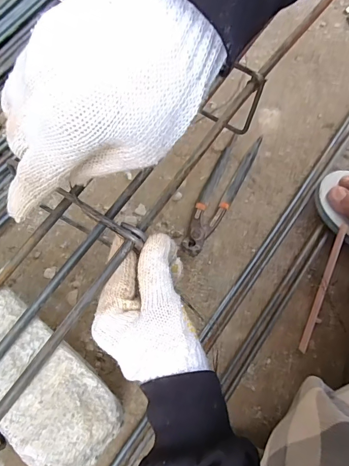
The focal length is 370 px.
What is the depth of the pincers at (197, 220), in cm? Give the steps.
Edge pixels: (258, 137), (195, 256)
True span ≈ 19.7 cm
Span in the image = √((258 − 195)² + (256 − 137)²) = 135 px
Distance = focal length × true span / span in the image = 370 × 19.7 / 135 = 54.0 cm
